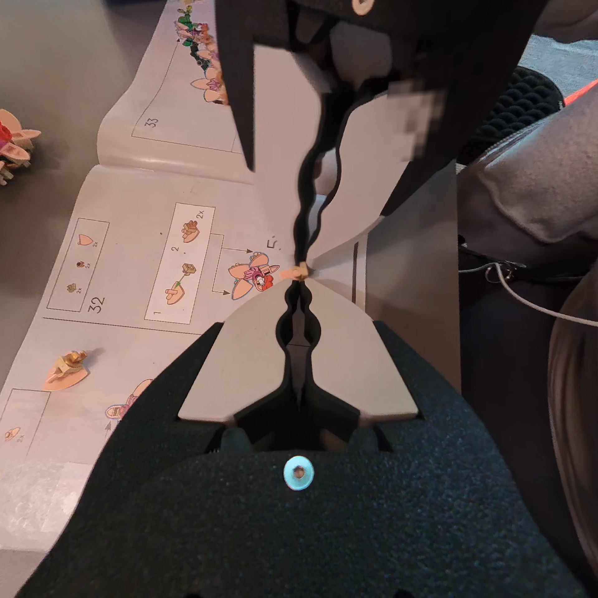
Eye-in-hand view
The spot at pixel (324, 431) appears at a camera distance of 5.0 inches.
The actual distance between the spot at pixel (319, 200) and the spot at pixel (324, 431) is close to 5.4 inches.
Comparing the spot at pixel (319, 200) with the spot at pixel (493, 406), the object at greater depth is the spot at pixel (493, 406).
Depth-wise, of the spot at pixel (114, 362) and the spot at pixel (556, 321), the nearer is the spot at pixel (114, 362).
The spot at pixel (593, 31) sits 4.9 inches from the camera.
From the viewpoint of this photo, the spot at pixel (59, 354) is 5.1 inches away.
